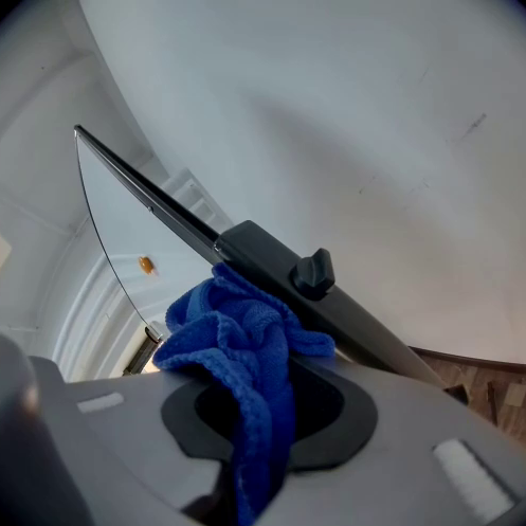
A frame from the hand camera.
grip width for the knob ... 29mm
sensor-to-knob distance ... 99mm
distance the knob located at (312, 274) to the cloth located at (241, 339) ... 57mm
depth at the cloth ... 85mm
